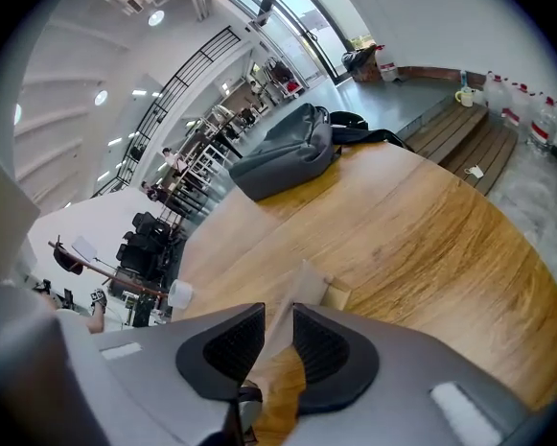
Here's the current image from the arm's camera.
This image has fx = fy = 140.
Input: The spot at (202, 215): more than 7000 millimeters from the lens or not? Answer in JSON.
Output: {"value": false}
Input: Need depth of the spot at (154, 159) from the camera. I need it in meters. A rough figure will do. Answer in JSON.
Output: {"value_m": 3.92}
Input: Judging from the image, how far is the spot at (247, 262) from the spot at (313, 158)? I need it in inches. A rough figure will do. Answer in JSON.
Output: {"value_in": 12}
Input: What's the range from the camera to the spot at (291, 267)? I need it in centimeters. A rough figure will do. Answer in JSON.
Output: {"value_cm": 27}
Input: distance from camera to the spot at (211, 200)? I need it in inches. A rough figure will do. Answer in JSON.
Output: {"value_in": 117}
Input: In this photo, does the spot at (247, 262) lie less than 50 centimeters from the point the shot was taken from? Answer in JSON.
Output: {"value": true}
